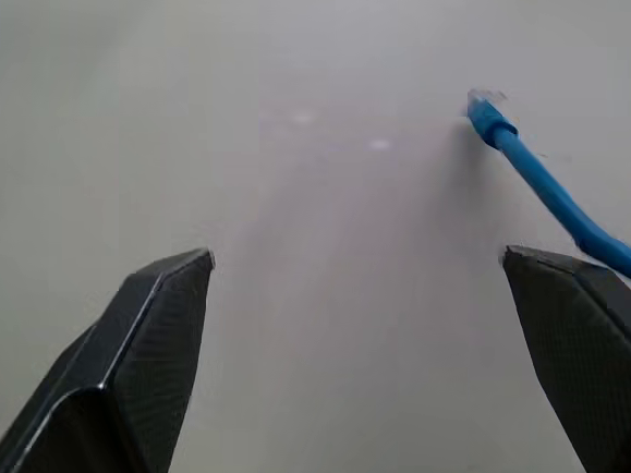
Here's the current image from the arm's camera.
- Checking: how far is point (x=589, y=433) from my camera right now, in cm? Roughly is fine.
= 7
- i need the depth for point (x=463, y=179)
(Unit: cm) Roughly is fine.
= 15
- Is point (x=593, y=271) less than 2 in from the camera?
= Nope.
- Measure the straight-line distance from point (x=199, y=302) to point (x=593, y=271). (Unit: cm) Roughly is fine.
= 7
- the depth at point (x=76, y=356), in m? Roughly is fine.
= 0.06
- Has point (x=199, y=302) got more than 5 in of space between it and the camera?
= Nope.
